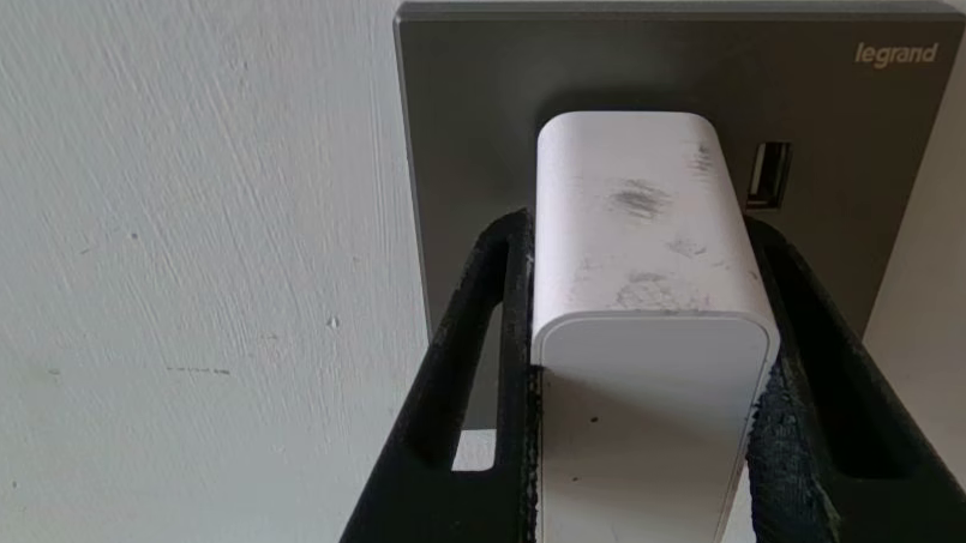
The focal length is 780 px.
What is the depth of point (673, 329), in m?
0.09
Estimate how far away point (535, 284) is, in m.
0.10
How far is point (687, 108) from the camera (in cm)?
12.6
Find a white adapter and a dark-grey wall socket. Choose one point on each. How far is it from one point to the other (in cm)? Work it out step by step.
White adapter: pixel (636, 213), depth ≈ 10.6 cm
Dark-grey wall socket: pixel (469, 96), depth ≈ 12.2 cm
Difference across the image ≈ 3.2 cm
Depth difference = 12.2 - 10.6 = 1.6 cm
Total distance = sqrt(difference across the image^2 + depth difference^2) = sqrt(3.2^2 + 1.6^2) = 3.6 cm
